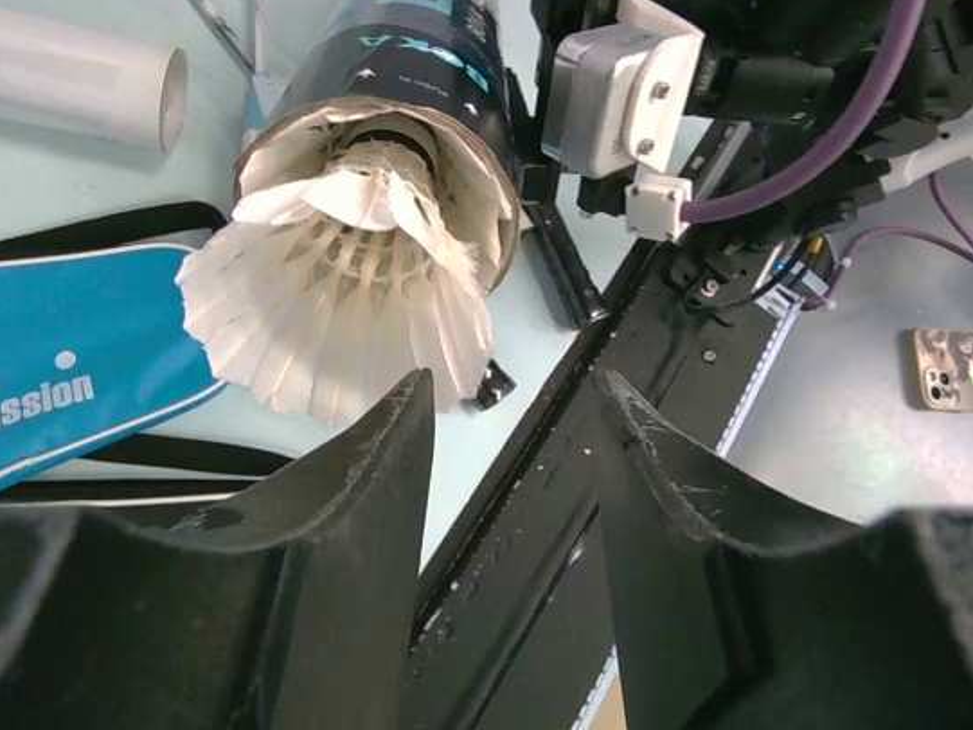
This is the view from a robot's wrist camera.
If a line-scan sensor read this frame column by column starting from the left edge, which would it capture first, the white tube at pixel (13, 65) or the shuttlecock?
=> the white tube
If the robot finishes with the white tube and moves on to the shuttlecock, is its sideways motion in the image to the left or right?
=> right
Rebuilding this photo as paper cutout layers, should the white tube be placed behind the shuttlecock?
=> yes
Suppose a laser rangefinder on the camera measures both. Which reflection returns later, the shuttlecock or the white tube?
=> the white tube
